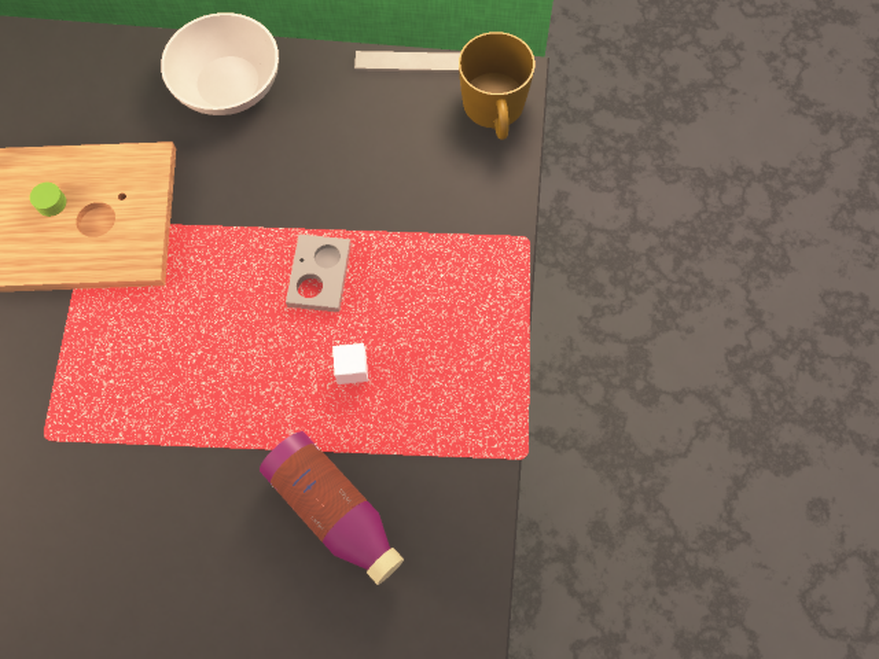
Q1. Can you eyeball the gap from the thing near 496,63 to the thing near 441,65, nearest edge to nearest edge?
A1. 0.01 meters

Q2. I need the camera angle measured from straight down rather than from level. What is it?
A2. 21°

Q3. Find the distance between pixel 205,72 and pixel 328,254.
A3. 0.26 meters

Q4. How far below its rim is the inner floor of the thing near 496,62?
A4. 0.06 meters

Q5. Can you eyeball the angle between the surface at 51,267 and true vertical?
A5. 90°

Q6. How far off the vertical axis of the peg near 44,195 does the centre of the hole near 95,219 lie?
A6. 0.05 meters

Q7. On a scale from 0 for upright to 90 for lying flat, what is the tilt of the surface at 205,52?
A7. 50°

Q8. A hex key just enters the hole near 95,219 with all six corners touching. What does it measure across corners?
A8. 0.04 meters

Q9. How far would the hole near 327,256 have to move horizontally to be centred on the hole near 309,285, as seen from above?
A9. 0.03 meters

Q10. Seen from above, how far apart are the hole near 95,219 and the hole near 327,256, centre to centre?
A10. 0.23 meters

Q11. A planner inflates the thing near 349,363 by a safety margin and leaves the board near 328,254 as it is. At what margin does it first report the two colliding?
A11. 0.04 meters

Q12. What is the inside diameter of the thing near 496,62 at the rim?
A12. 0.07 meters

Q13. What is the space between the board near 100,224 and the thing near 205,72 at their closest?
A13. 0.04 meters

